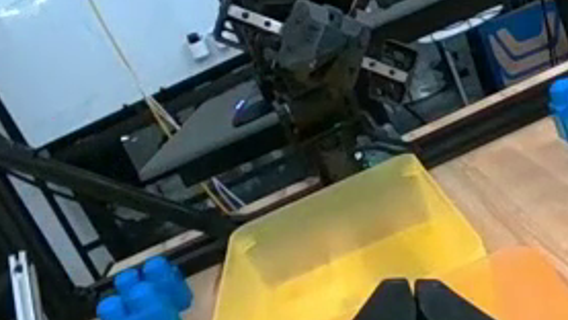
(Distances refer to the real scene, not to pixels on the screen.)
The Euclidean distance from the spot at (x=177, y=76) to the spot at (x=546, y=154) measures 113.9 inches.
As the crow flies, the spot at (x=208, y=117) to the spot at (x=119, y=300) is 33.5 inches.
Between the spot at (x=208, y=117) and the spot at (x=546, y=154), the lens is nearest to the spot at (x=546, y=154).
The spot at (x=396, y=13) has a depth from the camera of 43.4 inches.
